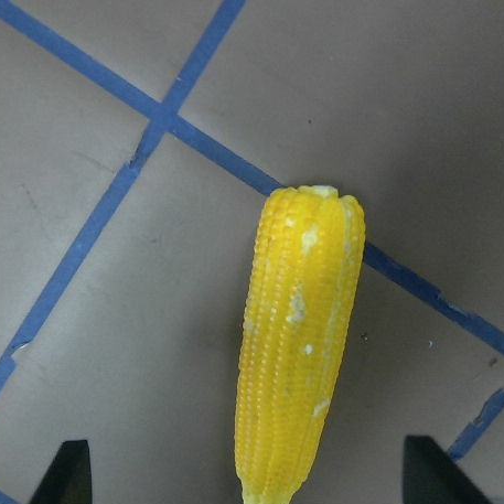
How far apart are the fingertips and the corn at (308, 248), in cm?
roughly 10.1 cm
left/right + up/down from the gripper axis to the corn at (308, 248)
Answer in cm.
right: 3.4 cm; up: 5.7 cm
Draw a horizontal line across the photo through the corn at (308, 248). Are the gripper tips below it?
yes
